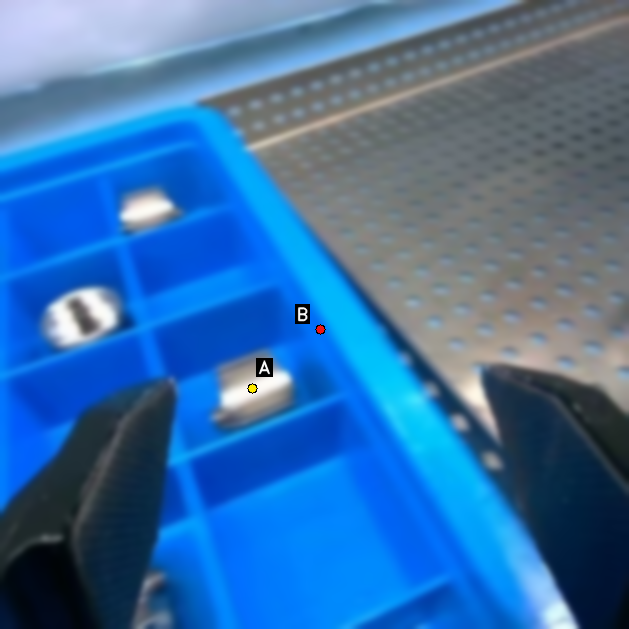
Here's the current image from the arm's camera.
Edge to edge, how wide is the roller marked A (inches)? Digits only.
0.9
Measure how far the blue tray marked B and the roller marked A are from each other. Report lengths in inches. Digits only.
1.1
